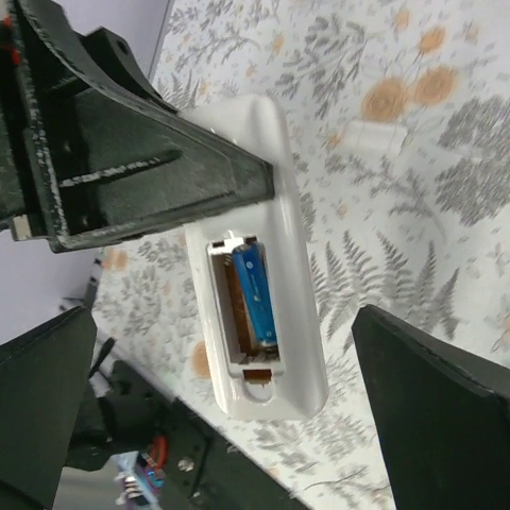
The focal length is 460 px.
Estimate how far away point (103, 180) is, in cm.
17.8
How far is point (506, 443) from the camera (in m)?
0.069
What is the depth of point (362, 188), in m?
0.378
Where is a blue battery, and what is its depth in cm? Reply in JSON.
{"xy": [249, 262], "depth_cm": 17.6}
